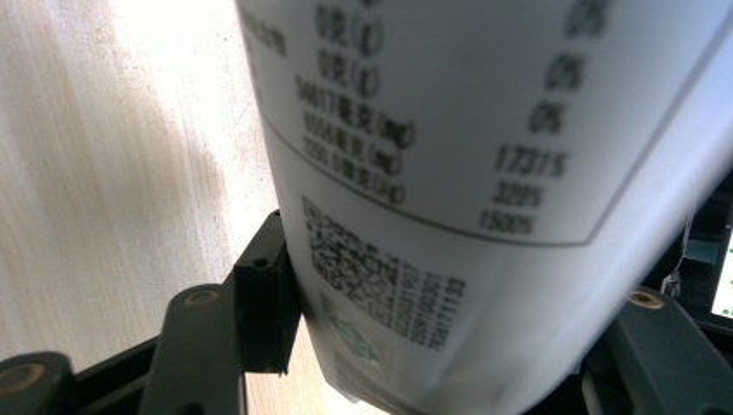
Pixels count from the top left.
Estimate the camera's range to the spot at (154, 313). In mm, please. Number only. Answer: 146
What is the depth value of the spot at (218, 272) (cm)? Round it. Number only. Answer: 16
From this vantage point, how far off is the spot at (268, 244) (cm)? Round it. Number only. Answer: 9
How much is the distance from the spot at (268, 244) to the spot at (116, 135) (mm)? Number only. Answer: 84
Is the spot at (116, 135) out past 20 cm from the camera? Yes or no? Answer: no
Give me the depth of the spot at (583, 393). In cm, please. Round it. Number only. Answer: 7
